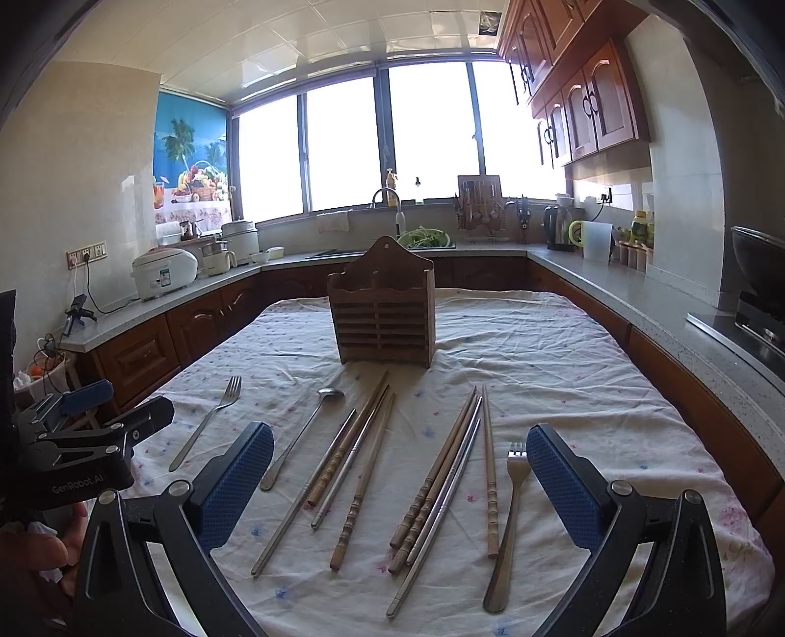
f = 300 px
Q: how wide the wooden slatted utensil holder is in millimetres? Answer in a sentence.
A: Width-wise, the wooden slatted utensil holder comes in at 151 mm.
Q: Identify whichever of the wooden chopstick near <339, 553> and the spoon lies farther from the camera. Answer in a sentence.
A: Of the wooden chopstick near <339, 553> and the spoon, the more distant from the viewpoint is the spoon.
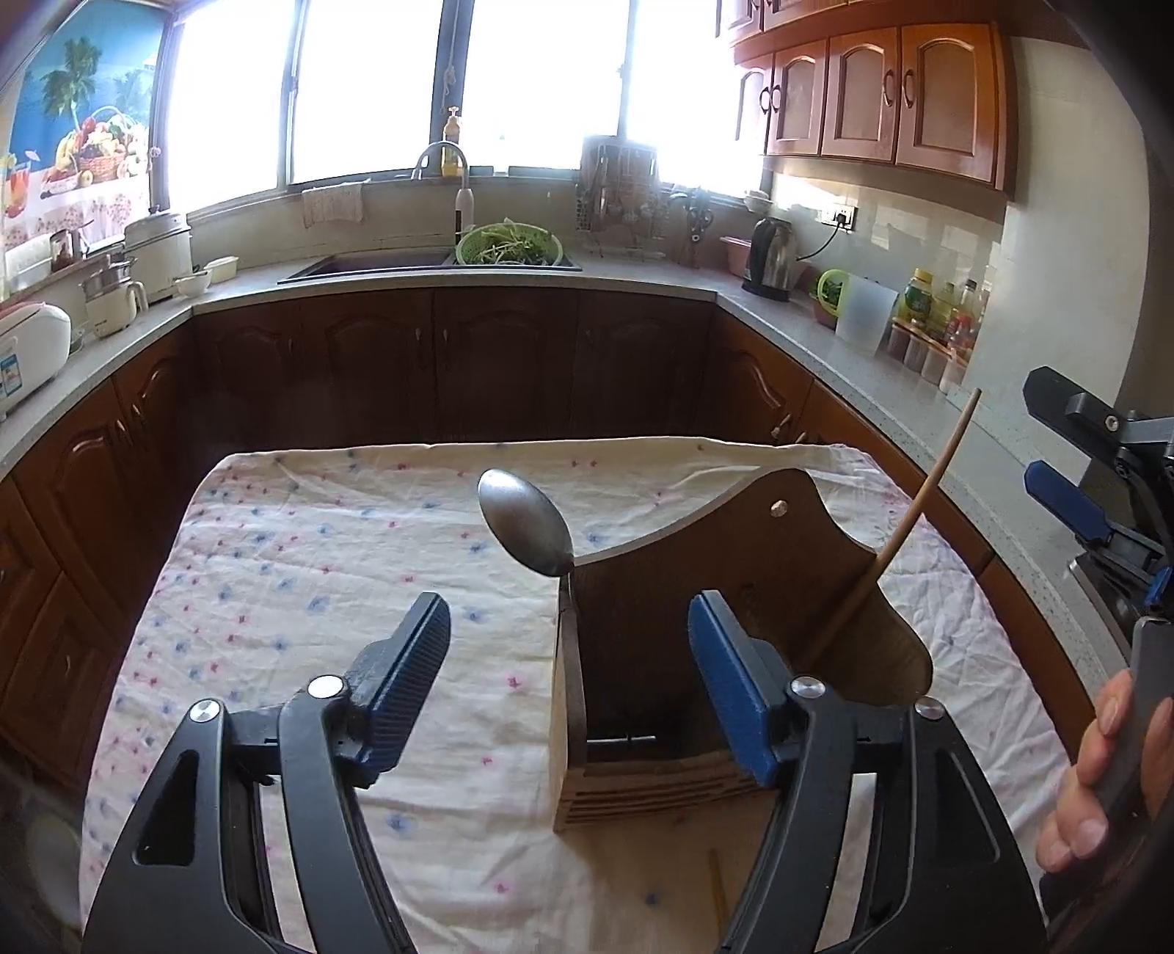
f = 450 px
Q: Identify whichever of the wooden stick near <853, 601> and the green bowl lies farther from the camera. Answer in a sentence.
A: Of the wooden stick near <853, 601> and the green bowl, the more distant from the viewpoint is the green bowl.
